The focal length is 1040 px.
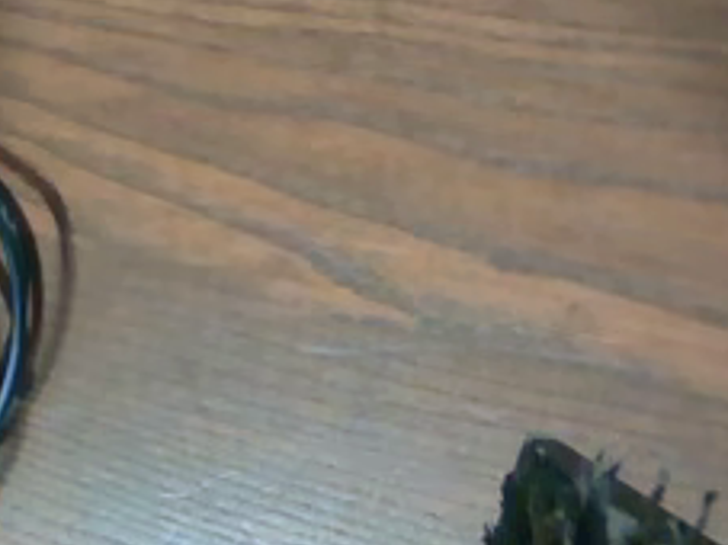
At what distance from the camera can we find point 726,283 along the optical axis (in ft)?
0.921

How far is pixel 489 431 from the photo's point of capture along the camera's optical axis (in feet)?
0.941

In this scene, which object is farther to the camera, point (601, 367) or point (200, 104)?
point (200, 104)

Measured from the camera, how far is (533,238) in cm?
29.2

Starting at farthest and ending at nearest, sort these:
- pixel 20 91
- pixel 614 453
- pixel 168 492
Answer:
pixel 20 91 → pixel 168 492 → pixel 614 453

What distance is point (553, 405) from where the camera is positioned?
28.4cm

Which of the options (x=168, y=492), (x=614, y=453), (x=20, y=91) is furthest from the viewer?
(x=20, y=91)

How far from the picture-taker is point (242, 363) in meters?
0.302

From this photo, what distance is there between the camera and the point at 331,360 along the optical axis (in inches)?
11.71

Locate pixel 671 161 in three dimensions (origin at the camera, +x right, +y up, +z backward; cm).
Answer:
(7.4, 2.9, -28.7)

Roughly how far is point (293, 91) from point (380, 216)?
0.046 metres

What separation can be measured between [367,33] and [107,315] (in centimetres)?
11.5

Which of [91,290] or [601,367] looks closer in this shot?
[601,367]

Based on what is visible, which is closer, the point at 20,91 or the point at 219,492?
the point at 219,492

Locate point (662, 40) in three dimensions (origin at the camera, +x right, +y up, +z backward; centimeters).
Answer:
(7.5, 6.1, -29.2)

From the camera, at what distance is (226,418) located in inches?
11.87

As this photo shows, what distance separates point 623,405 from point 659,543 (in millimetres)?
203

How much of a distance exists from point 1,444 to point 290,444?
0.304 feet

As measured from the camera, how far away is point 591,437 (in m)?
0.282

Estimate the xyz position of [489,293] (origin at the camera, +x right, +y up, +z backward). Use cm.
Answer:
(3.1, -0.5, -29.2)

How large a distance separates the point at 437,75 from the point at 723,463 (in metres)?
0.120

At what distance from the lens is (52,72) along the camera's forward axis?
1.085 feet

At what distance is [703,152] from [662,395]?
0.061 metres
